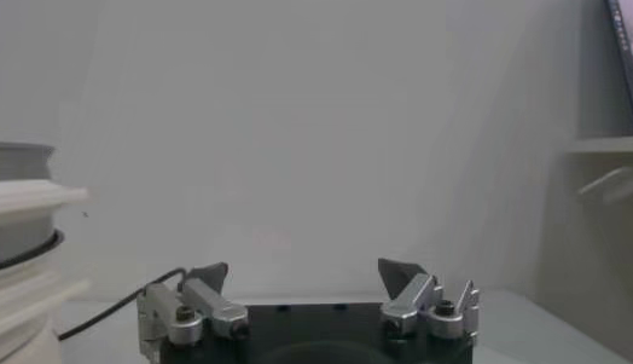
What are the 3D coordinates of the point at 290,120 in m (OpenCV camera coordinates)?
(-0.038, -0.088, 0.569)

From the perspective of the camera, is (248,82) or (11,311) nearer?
(11,311)

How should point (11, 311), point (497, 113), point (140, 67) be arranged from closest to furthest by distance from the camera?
point (11, 311), point (140, 67), point (497, 113)

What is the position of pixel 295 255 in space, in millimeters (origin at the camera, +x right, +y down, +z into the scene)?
(-32, 108, 583)

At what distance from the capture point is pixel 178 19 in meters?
0.544

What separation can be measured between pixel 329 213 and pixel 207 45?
29.4 centimetres

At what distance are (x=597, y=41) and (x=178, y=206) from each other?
66.2cm

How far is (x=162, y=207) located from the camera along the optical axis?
56.1 cm

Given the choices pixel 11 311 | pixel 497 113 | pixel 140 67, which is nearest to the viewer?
pixel 11 311

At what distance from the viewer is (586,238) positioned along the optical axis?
62.2cm

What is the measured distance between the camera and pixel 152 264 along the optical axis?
1.858ft

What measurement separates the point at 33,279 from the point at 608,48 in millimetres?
759

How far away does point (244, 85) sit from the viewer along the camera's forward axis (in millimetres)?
559

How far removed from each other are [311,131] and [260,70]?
11.1 centimetres

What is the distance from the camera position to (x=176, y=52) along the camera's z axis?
1.794 feet

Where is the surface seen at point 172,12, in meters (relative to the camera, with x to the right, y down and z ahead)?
(-0.202, -0.235, 0.542)

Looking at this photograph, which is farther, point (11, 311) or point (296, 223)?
point (296, 223)

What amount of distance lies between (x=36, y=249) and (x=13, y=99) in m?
0.404

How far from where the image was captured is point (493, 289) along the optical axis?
61.3 centimetres

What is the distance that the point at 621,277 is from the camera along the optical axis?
0.629 metres

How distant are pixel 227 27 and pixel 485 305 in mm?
522

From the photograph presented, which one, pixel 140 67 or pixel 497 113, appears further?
pixel 497 113

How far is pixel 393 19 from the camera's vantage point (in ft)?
1.884
